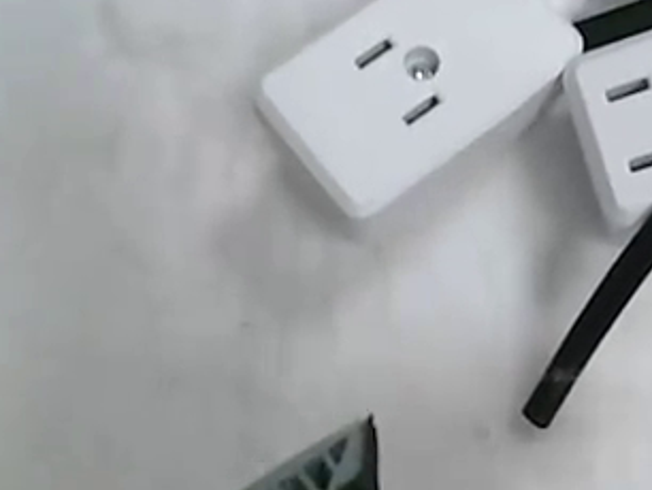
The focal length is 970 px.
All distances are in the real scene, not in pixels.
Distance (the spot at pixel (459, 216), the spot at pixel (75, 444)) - 7.7 cm
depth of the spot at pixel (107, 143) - 17.5 cm
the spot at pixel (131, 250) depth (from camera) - 17.2 cm
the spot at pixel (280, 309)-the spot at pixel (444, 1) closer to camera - The spot at pixel (444, 1)
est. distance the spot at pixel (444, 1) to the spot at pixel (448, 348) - 5.4 cm
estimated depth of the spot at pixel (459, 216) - 15.6 cm
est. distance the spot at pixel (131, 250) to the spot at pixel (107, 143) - 1.9 cm
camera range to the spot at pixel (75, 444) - 17.2 cm
